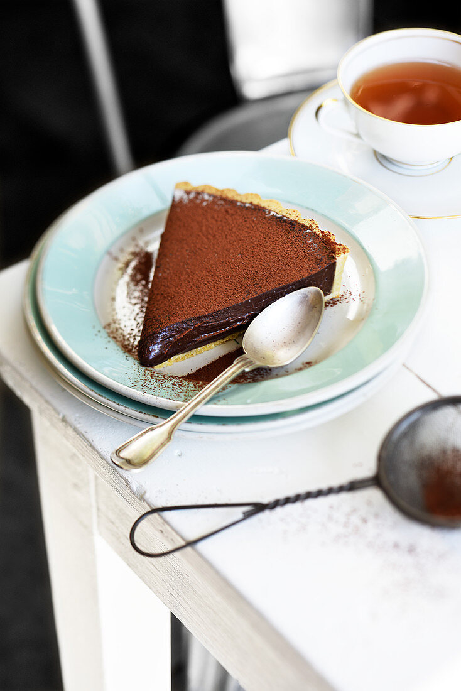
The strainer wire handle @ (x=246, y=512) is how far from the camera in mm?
It's about 475mm away.

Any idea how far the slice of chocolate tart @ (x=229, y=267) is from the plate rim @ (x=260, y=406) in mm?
Approximately 114mm.

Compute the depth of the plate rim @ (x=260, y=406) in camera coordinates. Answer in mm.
Estimated at 480mm.

